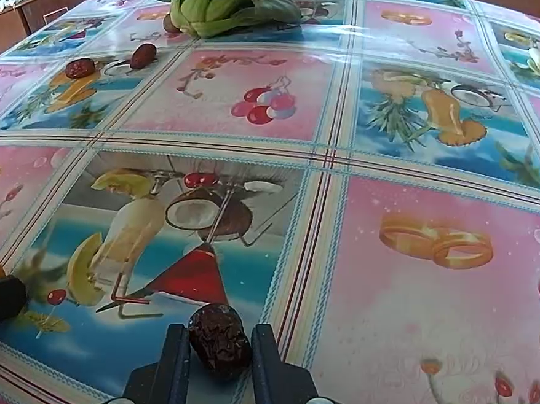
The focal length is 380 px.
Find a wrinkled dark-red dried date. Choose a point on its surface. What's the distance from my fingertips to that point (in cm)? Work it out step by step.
Where the fingertips would meet: at (222, 342), depth: about 12.9 cm
Wrinkled dark-red dried date: at (219, 340), depth: about 11.6 cm
Ahead = object depth - fingertip depth = 11.6 - 12.9 = -1.3 cm
Right of the fingertips: about -0.1 cm
Down from the fingertips: about -0.4 cm
Straight-line distance = sqrt(ahead^2 + right^2 + down^2) = sqrt((-1.3)^2 + (-0.1)^2 + (-0.4)^2) = 1.4 cm
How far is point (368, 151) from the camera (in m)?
0.183
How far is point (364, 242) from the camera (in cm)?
14.8
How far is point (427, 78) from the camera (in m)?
0.229
